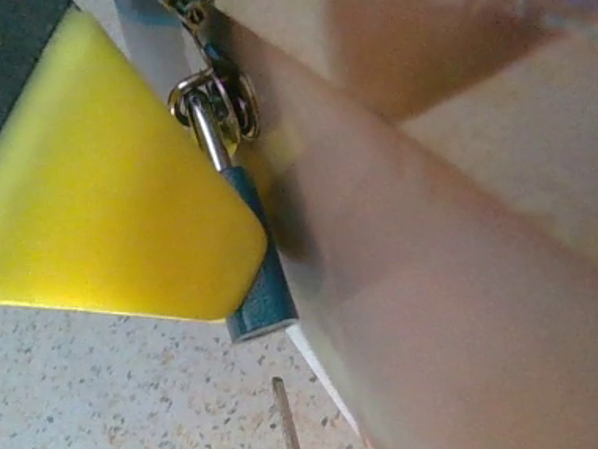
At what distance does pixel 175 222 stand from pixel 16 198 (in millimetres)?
19

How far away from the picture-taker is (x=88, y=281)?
7.3cm

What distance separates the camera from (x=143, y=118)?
0.074 m

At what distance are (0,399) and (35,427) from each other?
3.3 cm

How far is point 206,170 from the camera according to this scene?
8.1 cm

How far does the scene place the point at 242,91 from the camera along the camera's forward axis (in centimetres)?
9.6

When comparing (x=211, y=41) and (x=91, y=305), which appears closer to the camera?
(x=91, y=305)

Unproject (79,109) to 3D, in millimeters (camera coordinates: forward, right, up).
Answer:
(69, -24, 13)

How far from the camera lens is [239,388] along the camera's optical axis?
22.0 cm

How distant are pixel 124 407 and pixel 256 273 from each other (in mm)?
174

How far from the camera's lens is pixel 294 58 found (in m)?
0.075

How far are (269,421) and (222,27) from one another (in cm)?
14.8

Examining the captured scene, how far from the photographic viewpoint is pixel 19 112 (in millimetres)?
67

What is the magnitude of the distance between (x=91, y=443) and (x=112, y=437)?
0.010m

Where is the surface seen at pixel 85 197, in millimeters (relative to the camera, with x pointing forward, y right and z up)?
(71, -24, 3)

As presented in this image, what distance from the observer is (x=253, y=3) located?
0.079m

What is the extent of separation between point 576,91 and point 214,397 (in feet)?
0.667

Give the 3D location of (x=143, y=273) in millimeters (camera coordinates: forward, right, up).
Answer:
(78, -20, -6)

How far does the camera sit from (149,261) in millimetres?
78
